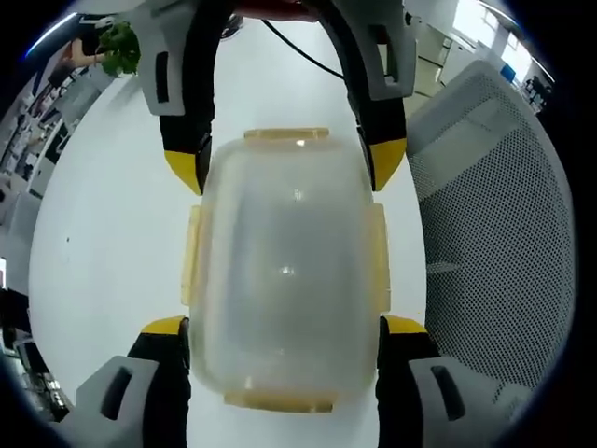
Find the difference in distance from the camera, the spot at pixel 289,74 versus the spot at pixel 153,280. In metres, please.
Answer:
0.096 metres
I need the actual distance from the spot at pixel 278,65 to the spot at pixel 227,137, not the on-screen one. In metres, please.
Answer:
0.217 metres
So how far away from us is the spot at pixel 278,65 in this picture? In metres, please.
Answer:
0.294 metres
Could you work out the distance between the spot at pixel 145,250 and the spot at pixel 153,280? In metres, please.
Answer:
0.041 metres
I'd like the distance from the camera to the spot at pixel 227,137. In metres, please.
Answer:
0.234 metres
